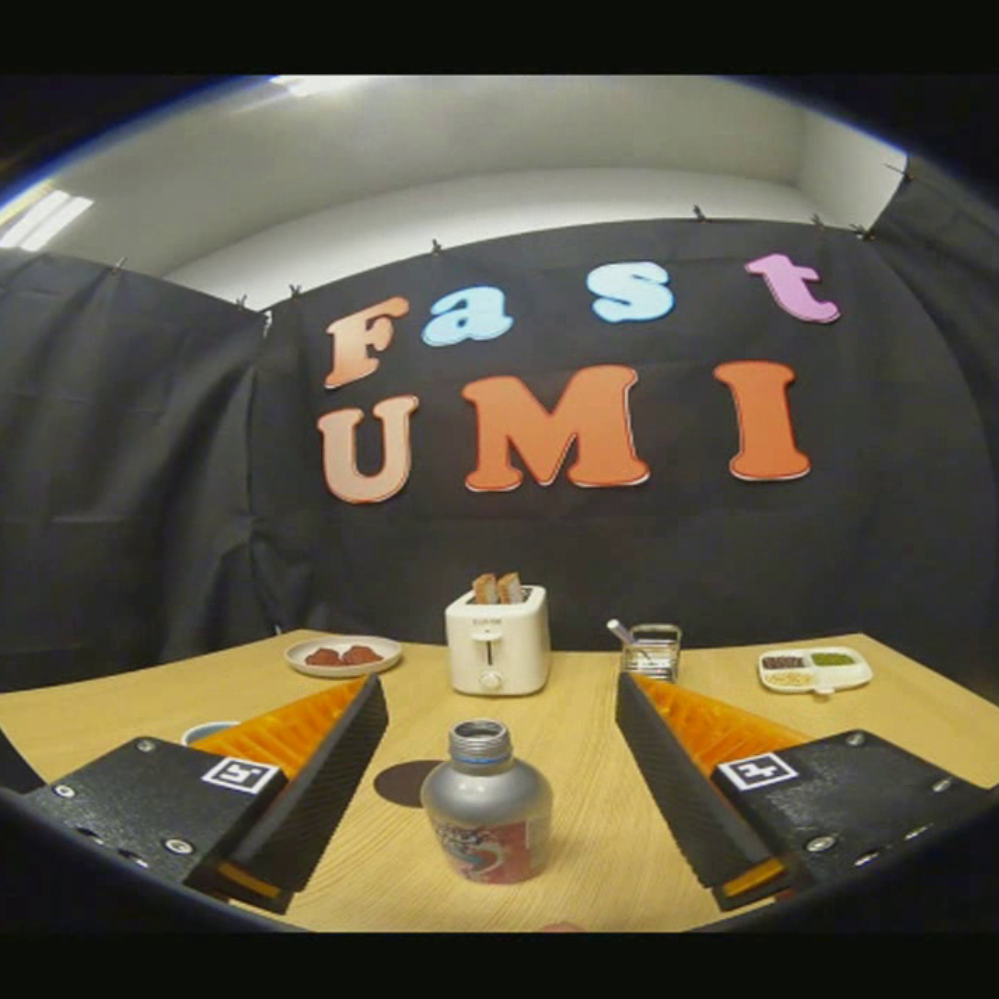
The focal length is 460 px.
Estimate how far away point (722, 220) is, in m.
0.728
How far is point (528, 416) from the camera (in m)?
0.912
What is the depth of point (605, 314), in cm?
84.2
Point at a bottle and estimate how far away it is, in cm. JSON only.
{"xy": [485, 789], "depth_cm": 18.9}
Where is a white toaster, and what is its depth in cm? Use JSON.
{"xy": [498, 632], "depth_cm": 59.2}
